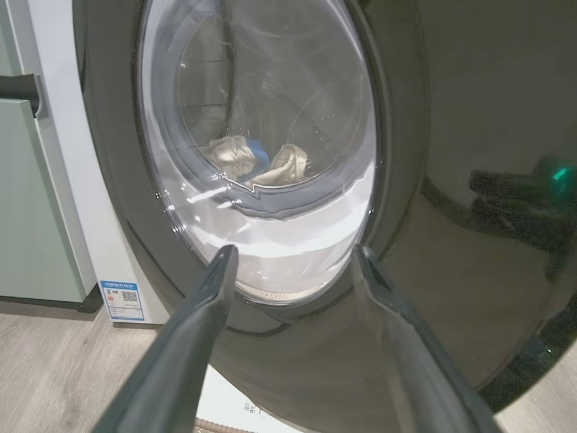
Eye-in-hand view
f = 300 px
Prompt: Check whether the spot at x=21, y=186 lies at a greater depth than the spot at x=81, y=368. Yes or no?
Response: No

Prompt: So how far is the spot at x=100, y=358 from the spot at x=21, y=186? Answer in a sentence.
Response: The distance from the spot at x=100, y=358 to the spot at x=21, y=186 is 35.9 cm.

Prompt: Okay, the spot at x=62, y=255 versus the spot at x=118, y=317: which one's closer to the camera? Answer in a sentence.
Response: Of the spot at x=62, y=255 and the spot at x=118, y=317, the one in front from the camera's view is the spot at x=62, y=255.

